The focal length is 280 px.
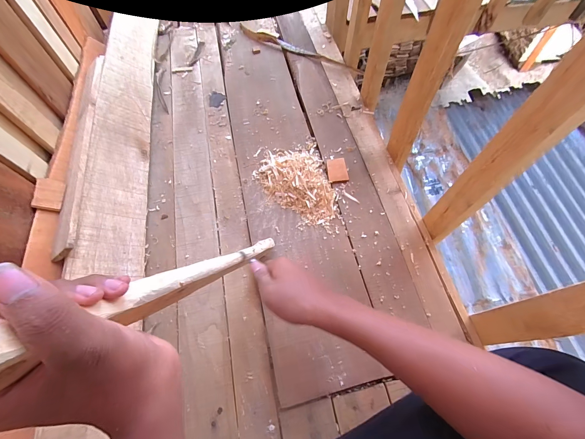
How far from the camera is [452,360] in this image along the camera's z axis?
10.59 inches

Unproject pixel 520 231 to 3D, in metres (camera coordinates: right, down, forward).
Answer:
(0.941, 0.048, 1.151)

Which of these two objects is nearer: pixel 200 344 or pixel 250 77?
pixel 200 344

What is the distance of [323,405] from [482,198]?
0.418 m

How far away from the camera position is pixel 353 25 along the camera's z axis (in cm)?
75.4

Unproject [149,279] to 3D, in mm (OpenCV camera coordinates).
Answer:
(-118, 50, 230)

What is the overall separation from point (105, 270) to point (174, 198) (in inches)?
8.02

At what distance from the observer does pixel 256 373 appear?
0.470 metres

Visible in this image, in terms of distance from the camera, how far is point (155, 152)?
2.271 feet

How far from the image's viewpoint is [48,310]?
5.28 inches

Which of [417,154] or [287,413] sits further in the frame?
[417,154]

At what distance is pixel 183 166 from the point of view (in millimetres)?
669

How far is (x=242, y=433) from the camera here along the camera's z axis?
17.03 inches

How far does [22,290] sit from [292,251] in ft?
1.465

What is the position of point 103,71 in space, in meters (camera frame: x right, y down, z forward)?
(-0.472, -0.370, 0.695)

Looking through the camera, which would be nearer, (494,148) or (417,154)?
(494,148)

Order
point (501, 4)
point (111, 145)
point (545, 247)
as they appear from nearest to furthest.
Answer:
point (111, 145) → point (501, 4) → point (545, 247)

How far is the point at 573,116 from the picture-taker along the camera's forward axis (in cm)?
29.5

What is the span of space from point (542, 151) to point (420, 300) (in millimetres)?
306

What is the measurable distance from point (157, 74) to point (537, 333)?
1.031m

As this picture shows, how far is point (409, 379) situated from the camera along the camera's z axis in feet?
0.942

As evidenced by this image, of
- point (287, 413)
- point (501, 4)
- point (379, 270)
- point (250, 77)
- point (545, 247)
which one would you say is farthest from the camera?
point (545, 247)

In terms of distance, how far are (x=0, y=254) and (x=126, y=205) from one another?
201 mm
